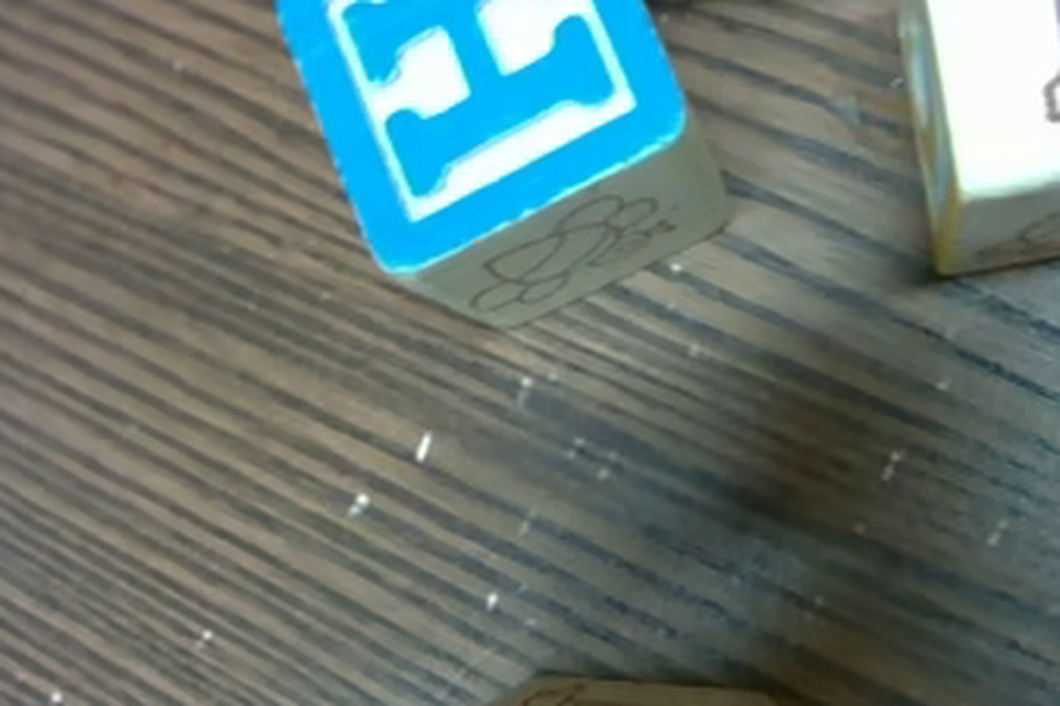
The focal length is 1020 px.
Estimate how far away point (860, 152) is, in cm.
11.0
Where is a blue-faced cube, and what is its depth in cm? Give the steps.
Position in the image: (515, 139)
Opposite edges: (343, 173), (652, 34)
Size in pixels = sqrt((652 - 343)^2 + (173 - 34)^2) = 339 px
Actual size ≈ 3.0 cm
Distance = focal length * actual size / size in pixels = 1020 * 3.0 / 339 = 9.0 cm
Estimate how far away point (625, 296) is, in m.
0.116
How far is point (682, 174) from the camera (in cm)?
9.2
